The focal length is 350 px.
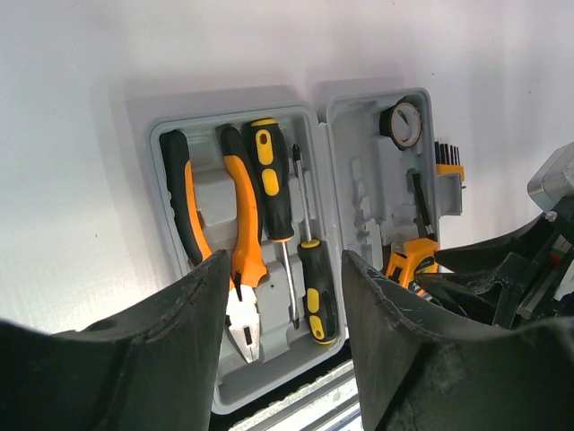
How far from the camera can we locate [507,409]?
4.3cm

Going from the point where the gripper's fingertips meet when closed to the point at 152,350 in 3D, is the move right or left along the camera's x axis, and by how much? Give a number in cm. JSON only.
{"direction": "left", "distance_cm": 2.4}

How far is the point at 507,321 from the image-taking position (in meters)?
0.213

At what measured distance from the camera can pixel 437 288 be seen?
0.919ft

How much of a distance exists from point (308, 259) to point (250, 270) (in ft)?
0.164

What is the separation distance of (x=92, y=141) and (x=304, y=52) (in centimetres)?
16.1

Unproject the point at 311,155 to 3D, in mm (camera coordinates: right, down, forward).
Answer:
(16, -43, 249)

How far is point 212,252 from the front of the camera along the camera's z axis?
22.1 centimetres

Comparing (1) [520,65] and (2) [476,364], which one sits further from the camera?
(1) [520,65]

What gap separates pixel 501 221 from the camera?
0.445 m

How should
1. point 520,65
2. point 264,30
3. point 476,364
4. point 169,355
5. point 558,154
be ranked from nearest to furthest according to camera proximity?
point 476,364 → point 169,355 → point 558,154 → point 264,30 → point 520,65

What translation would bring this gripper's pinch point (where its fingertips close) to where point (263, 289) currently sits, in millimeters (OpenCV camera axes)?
(-16, 33, 96)

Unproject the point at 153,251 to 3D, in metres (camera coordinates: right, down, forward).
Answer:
(-0.086, 0.023, 0.221)

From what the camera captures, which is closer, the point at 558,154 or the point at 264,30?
the point at 558,154

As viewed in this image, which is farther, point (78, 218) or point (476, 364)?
point (78, 218)

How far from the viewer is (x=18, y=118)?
178mm

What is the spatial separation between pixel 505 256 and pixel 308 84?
195mm

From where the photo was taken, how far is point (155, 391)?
6.8 centimetres

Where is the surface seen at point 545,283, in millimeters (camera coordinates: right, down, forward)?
(145, 38, 196)

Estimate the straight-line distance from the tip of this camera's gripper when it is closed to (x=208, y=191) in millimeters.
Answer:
89

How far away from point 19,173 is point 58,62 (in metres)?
0.063

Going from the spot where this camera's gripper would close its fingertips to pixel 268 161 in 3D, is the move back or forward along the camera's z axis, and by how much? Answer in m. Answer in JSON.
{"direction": "forward", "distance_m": 0.078}

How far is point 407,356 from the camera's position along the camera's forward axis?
0.224ft

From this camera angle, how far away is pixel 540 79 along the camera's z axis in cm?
45.4

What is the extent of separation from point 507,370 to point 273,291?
0.214 m

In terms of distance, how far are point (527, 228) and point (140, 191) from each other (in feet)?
0.848

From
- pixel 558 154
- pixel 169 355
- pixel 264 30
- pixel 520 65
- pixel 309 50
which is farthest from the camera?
pixel 520 65
